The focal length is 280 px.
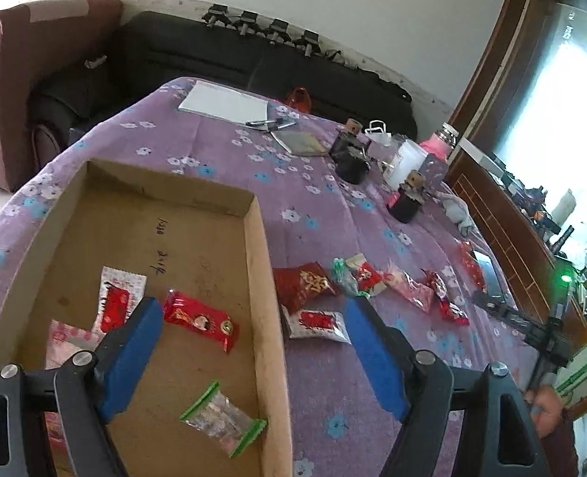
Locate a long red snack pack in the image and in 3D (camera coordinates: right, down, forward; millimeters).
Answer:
[201,324], at (-70, 68, 207)

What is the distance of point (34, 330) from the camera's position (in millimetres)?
142

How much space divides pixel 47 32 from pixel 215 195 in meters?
1.272

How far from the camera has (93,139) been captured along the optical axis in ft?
1.017

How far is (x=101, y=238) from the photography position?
0.229 metres

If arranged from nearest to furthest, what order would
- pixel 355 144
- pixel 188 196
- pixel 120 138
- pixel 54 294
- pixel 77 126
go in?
pixel 54 294 < pixel 188 196 < pixel 120 138 < pixel 355 144 < pixel 77 126

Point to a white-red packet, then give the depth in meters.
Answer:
(316,324), 0.266 meters

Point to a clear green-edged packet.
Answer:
[224,420]

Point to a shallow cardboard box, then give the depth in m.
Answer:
(263, 244), 0.276 m

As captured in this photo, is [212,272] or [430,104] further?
[430,104]

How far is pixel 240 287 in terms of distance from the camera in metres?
0.269

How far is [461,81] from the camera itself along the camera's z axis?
5.119 feet

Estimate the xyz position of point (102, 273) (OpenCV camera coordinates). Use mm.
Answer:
(-157, 32, 197)

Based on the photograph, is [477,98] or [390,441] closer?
[390,441]

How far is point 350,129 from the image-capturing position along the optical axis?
0.561 m

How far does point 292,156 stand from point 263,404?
43.9 centimetres

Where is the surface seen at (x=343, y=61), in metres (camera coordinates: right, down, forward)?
(0.341, -1.056, 1.473)

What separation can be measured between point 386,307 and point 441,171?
0.364 meters

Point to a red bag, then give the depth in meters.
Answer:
(302,286), 0.284 meters

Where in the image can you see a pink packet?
(67, 344)

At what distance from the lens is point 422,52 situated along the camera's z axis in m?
1.441

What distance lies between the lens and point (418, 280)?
0.410 metres

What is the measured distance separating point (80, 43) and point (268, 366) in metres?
1.626
